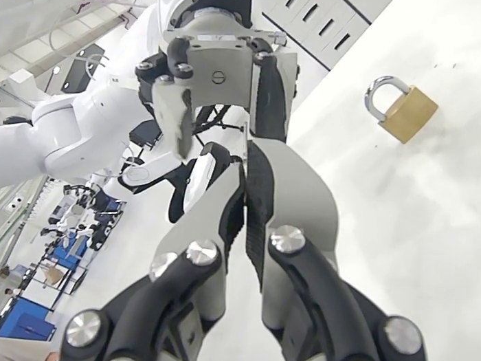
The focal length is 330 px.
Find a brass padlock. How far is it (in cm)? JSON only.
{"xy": [406, 112], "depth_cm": 29.2}
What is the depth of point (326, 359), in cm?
6.3
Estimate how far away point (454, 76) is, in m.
0.293
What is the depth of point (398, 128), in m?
0.299
